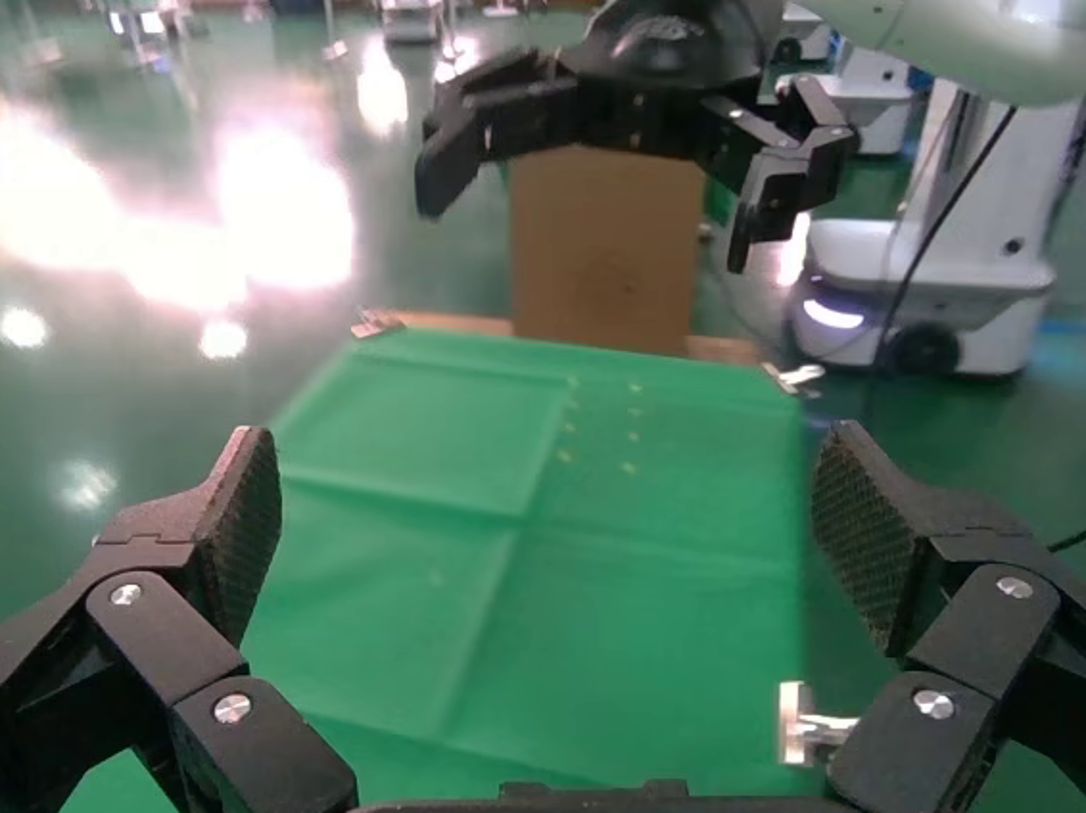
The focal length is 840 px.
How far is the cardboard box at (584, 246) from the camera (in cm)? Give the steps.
Actual size: about 42.0 cm
Edges: (512, 238), (699, 259)
Size in pixels = sqrt((699 - 512)^2 + (259 - 238)^2) = 188 px
Depth = focal length * actual size / size in pixels = 840 * 42.0 / 188 = 187.7 cm
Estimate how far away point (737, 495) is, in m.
0.89
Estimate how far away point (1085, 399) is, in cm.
225.9
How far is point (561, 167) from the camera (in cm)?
178.4
